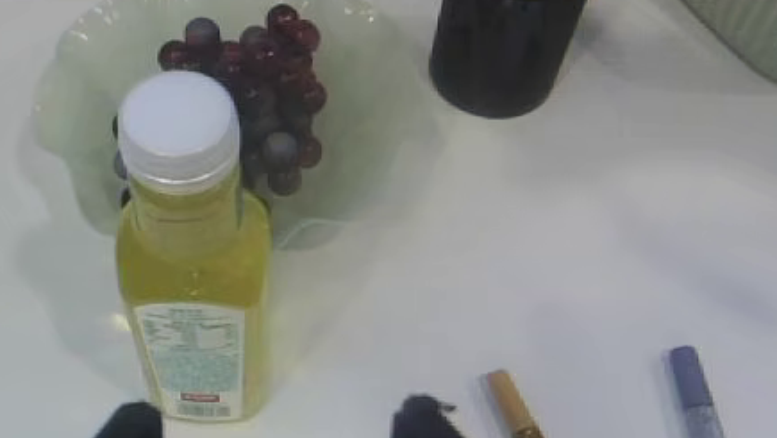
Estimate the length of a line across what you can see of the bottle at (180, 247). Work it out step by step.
Actual size ≈ 5.9 cm
Endpoints: (116, 247), (270, 247)
Size in the image = 270 − 116 = 154 px
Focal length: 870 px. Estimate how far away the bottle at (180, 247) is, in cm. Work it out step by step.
Distance from the camera = focal length × actual size ÷ size in the image = 870 × 5.9 ÷ 154 = 33.3 cm
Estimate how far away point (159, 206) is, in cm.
30.2
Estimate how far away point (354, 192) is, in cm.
47.7
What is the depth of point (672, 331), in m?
0.468
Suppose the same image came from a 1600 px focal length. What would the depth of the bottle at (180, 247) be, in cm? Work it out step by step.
Distance from the camera = focal length × actual size ÷ size in the image = 1600 × 5.9 ÷ 154 = 61.3 cm
